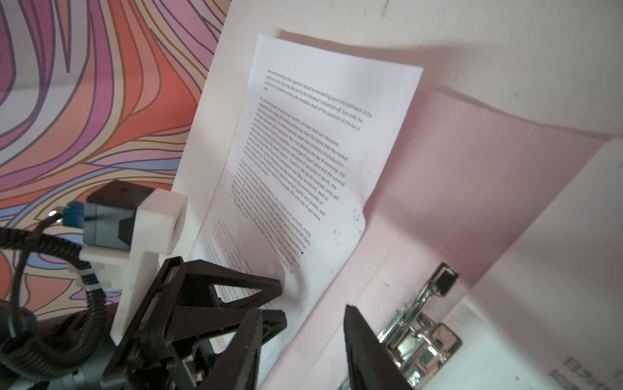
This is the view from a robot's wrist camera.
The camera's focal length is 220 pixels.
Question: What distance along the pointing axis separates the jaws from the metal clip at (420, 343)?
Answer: 1.2 cm.

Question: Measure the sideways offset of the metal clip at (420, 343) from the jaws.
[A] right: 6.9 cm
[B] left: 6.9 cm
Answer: [A] right: 6.9 cm

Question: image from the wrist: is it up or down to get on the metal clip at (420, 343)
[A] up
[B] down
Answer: [B] down

